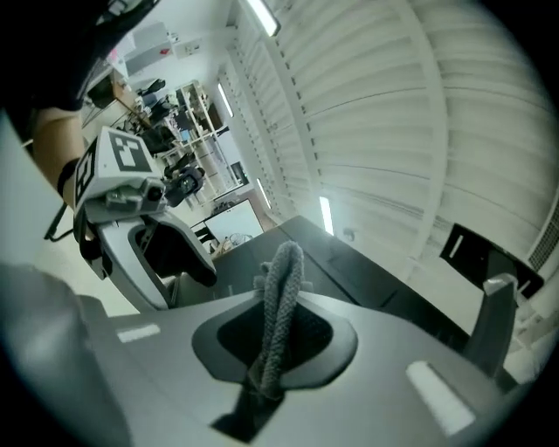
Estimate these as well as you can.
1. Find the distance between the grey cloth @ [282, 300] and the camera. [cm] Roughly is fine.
8 cm
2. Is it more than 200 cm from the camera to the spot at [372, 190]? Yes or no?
No
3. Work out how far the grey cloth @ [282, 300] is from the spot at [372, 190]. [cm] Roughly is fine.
177 cm
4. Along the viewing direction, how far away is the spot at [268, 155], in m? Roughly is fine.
3.24 m
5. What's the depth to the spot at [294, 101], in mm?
1537 mm
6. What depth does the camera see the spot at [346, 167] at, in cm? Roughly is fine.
157 cm
